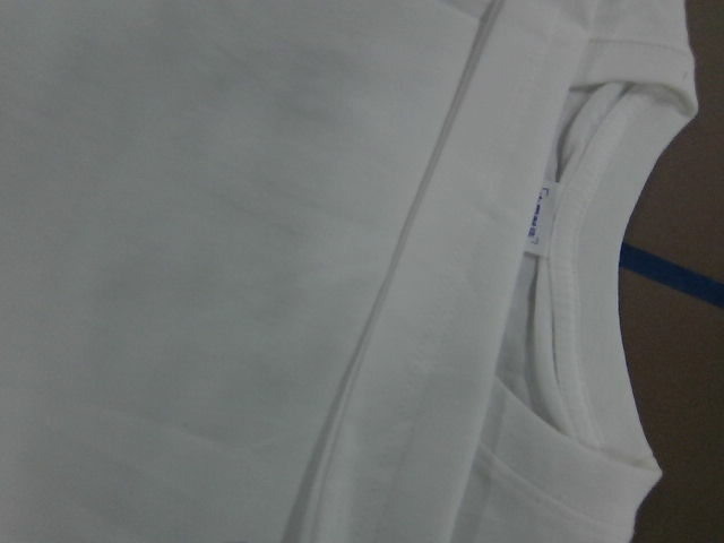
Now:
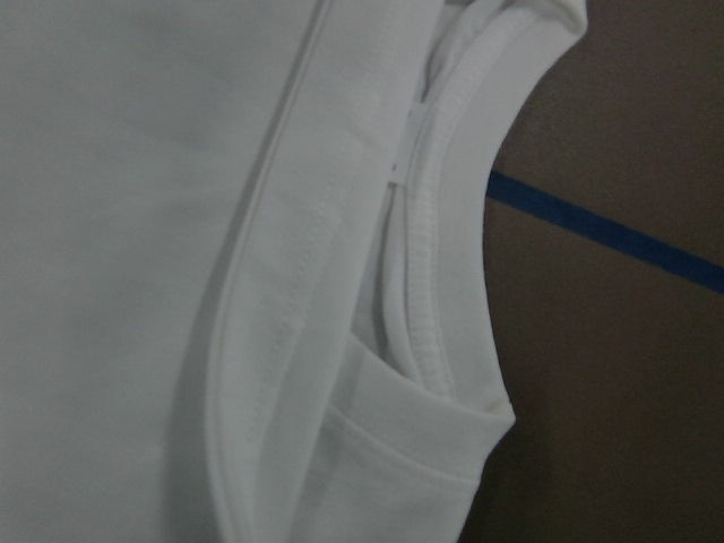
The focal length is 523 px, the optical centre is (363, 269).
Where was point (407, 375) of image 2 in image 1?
[561, 429]
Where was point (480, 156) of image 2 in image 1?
[612, 230]
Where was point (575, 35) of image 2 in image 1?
[686, 117]
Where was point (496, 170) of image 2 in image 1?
[625, 241]
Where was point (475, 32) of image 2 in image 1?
[601, 117]
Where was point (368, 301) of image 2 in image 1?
[522, 364]
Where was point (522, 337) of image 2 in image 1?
[658, 396]
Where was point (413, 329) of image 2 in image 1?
[564, 390]
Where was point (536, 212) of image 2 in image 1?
[663, 279]
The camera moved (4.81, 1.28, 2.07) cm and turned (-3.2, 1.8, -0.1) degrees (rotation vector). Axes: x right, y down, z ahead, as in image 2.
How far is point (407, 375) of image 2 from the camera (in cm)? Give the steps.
Same point in image 1: (561, 429)
Lens distortion: small
Corrected for the turn = (561, 429) rotated by (3.2, -1.8, 0.1) degrees = (539, 396)
Parallax in x = 539 − 407 = 132 px
Pixels from centre = 539 − 363 = 176 px
Depth = (focal length × move right − pixels from centre × move ahead) ÷ parallax = (523 × 4.81 − 176 × 2.07) ÷ 132 = (2515.63 − 364.32) ÷ 132 = 2151.31 ÷ 132 = 16.3 cm
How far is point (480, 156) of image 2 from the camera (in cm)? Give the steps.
Same point in image 1: (612, 230)
Lens distortion: small
Corrected for the turn = (612, 230) rotated by (3.2, -1.8, 0.1) degrees = (594, 202)
Parallax in x = 594 − 480 = 114 px
Pixels from centre = 594 − 363 = 231 px
Depth = (focal length × move right − pixels from centre × move ahead) ÷ parallax = (523 × 4.81 − 231 × 2.07) ÷ 114 = (2515.63 − 478.17) ÷ 114 = 2037.46 ÷ 114 = 17.9 cm
